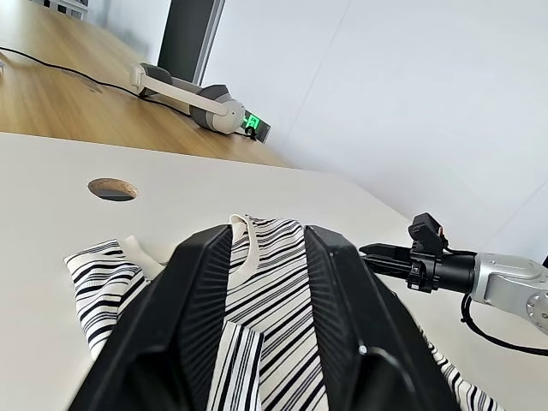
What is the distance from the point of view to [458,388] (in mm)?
264

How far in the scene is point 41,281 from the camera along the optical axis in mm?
177

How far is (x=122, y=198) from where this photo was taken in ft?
0.945

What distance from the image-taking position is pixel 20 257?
0.183m

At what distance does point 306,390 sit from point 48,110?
500mm

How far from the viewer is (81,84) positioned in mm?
525

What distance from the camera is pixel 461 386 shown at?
0.870 ft

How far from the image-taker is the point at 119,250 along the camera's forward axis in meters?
0.212

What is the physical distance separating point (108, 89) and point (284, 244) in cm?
54.0

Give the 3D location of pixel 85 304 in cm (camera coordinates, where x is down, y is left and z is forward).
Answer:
(5.5, 12.4, 16.9)

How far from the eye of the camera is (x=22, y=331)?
148 mm

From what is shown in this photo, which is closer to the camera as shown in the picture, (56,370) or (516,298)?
(56,370)

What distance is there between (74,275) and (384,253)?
35.1cm

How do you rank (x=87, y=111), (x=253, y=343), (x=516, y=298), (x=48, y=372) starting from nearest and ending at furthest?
(x=48, y=372), (x=253, y=343), (x=516, y=298), (x=87, y=111)

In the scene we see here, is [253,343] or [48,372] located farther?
[253,343]

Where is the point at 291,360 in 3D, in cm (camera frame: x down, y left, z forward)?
(11.5, -1.3, 21.2)

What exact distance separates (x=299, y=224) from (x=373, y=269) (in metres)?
0.129

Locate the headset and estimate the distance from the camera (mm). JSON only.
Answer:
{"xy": [198, 102], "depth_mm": 610}
